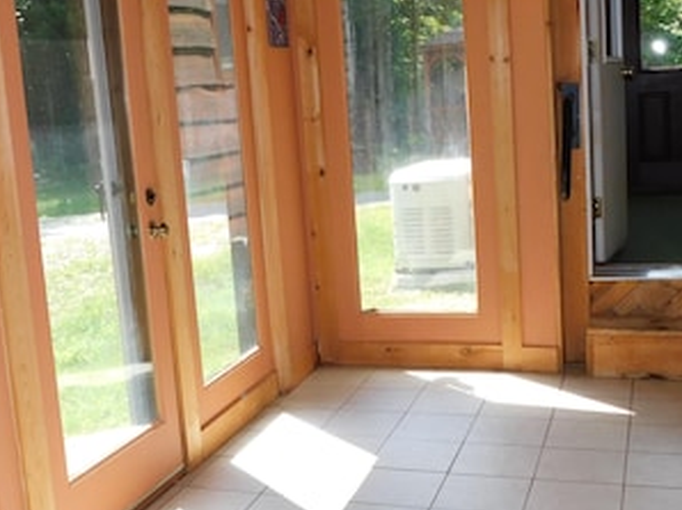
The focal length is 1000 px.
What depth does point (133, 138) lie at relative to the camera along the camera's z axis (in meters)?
3.36

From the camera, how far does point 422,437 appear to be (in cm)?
387

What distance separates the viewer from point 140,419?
134 inches

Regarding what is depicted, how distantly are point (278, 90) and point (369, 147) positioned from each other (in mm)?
521

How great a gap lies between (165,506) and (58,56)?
153cm

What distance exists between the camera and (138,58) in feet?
11.1

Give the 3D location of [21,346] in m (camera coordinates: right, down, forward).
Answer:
(-0.88, 0.25, 2.70)

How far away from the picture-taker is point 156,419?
11.4ft

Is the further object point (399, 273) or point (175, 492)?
point (399, 273)

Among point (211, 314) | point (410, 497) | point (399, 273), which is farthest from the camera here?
point (399, 273)

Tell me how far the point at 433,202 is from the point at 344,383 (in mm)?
935

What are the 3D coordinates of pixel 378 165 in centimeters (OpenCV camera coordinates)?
(17, -42, 469)

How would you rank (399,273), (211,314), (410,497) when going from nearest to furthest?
(410,497), (211,314), (399,273)

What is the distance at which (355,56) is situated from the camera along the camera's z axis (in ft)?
15.2

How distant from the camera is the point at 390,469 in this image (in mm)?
3580

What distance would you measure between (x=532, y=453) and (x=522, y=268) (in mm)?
1123

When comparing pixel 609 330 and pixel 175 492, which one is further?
pixel 609 330

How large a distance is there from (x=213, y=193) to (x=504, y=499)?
1628 mm

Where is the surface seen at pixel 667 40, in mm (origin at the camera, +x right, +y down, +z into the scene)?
(2479, -1641, 7749)

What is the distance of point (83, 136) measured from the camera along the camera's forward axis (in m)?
3.13

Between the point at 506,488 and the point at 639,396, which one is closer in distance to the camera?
the point at 506,488

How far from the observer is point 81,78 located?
313 cm

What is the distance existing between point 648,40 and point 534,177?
3.89 m
